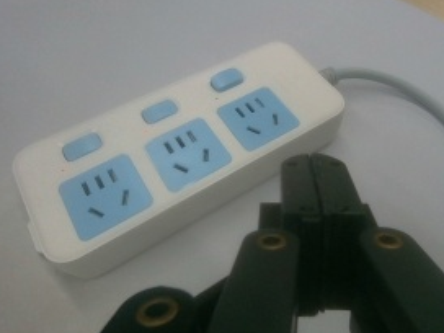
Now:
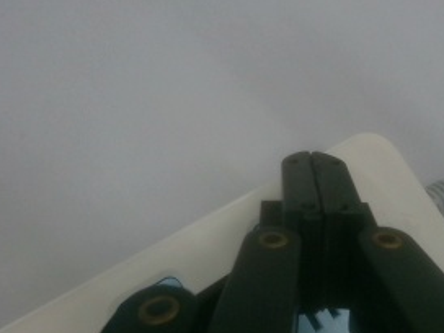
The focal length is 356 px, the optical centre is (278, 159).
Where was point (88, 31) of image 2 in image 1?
[129, 29]
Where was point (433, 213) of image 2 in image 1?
[313, 72]
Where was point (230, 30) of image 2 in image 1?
[208, 22]
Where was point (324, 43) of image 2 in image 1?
[264, 23]
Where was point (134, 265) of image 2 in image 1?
[150, 96]
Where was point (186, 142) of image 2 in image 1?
[182, 73]
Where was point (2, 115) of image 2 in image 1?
[85, 68]
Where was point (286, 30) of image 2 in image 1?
[241, 19]
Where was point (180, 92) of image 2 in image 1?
[179, 51]
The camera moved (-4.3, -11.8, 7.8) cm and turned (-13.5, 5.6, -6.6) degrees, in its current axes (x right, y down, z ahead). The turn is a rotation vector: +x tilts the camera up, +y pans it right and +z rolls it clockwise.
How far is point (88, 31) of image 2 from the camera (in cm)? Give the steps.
In image 1: (129, 29)
Lens distortion: small
Corrected for the turn = (129, 29) rotated by (13.5, -5.6, 6.6) degrees = (87, -110)
Disparity in y = -110 - 31 = -141 px
Pixels from centre = -110 - 159 = -269 px
Depth = (focal length * move down - pixels from centre * move ahead) / disparity = (356 * (-11.8) - (-269) * 7.8) / (-141) = (-4200.8 - (-2098.2)) / (-141) = -2102.6 / (-141) = 14.9 cm
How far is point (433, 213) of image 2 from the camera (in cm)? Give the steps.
In image 1: (313, 72)
Lens distortion: small
Corrected for the turn = (313, 72) rotated by (13.5, -5.6, 6.6) degrees = (295, -20)
Disparity in y = -20 - 213 = -233 px
Pixels from centre = -20 - 159 = -179 px
Depth = (focal length * move down - pixels from centre * move ahead) / disparity = (356 * (-11.8) - (-179) * 7.8) / (-233) = (-4200.8 - (-1396.2)) / (-233) = -2804.6 / (-233) = 12.0 cm
